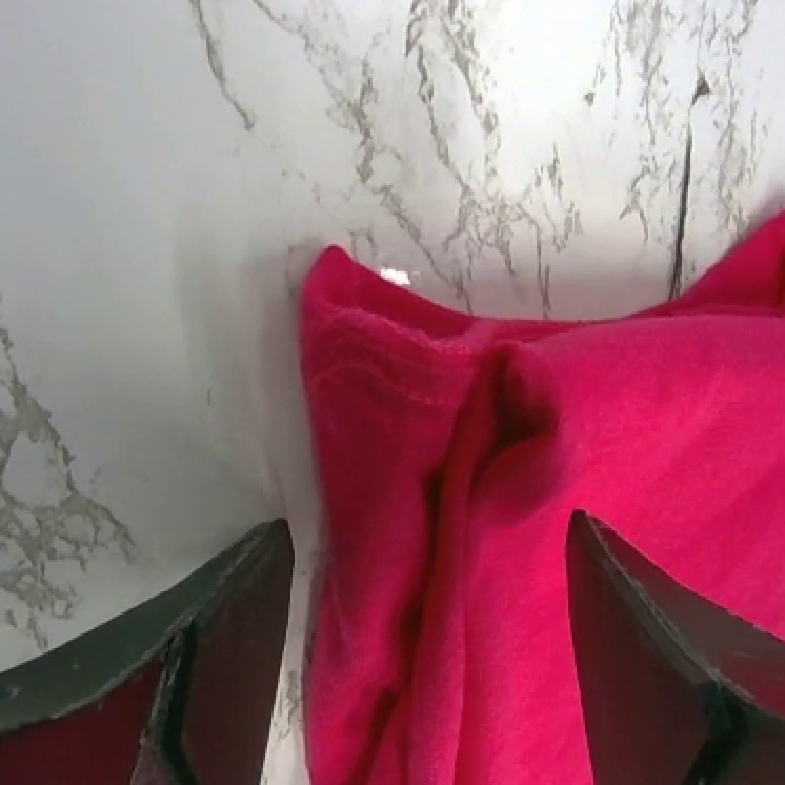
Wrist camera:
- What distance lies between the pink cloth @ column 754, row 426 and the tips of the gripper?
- roughly 0.089 m
